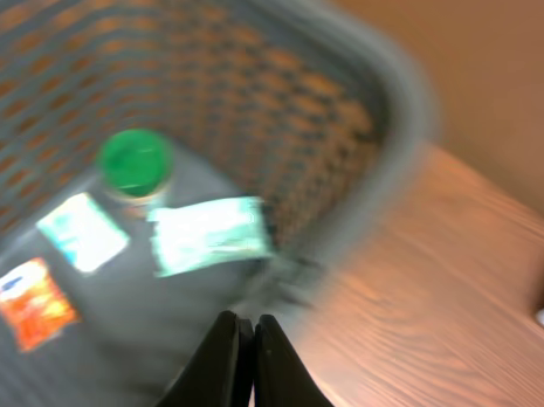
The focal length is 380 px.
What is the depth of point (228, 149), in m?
0.412
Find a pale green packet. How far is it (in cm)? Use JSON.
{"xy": [211, 233], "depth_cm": 41.1}
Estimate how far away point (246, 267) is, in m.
0.418
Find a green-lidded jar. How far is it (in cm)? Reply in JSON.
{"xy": [135, 154], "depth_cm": 37.7}
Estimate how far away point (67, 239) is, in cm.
38.6
